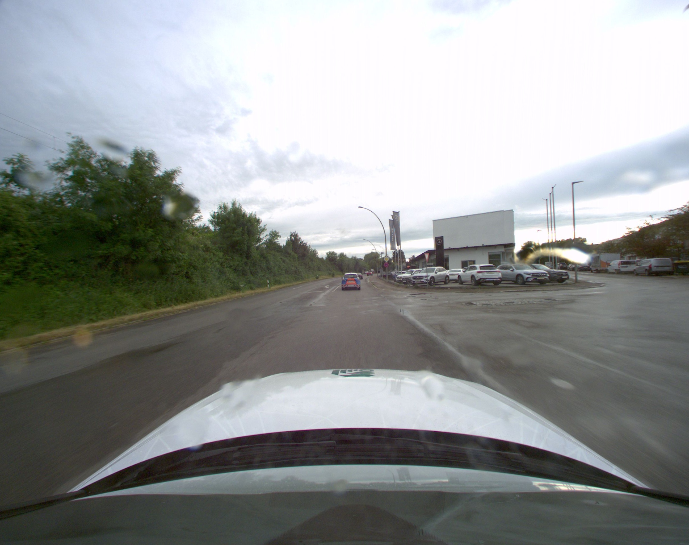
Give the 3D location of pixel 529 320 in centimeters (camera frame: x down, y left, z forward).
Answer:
(141, -521, 745)

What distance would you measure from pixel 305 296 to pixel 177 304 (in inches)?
304

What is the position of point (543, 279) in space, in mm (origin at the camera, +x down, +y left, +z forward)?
(561, -13800, 18311)

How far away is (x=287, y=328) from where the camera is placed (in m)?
7.33

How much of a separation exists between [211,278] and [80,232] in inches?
359

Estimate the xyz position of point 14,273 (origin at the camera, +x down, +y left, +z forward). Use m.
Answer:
(0.10, 12.14, 9.35)

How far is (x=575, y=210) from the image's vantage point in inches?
843

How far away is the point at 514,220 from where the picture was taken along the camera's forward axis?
143 feet

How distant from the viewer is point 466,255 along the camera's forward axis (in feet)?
155

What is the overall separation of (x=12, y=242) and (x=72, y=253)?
8.61ft

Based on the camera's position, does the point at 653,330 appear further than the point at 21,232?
No

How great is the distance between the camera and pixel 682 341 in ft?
16.8

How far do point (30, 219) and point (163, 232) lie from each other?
471 centimetres

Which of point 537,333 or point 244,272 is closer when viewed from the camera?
point 537,333

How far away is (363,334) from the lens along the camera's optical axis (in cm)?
649

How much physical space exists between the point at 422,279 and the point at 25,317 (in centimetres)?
2141

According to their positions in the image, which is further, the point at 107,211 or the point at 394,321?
the point at 107,211

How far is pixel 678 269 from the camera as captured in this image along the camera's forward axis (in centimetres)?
2365

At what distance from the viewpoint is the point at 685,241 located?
922 inches

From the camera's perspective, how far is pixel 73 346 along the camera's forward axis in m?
6.39

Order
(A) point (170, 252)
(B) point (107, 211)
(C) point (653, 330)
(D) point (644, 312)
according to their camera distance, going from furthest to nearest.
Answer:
(A) point (170, 252)
(B) point (107, 211)
(D) point (644, 312)
(C) point (653, 330)

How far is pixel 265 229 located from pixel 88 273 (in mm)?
28043

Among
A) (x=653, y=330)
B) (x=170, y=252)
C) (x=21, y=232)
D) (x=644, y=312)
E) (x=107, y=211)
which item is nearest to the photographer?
(x=653, y=330)
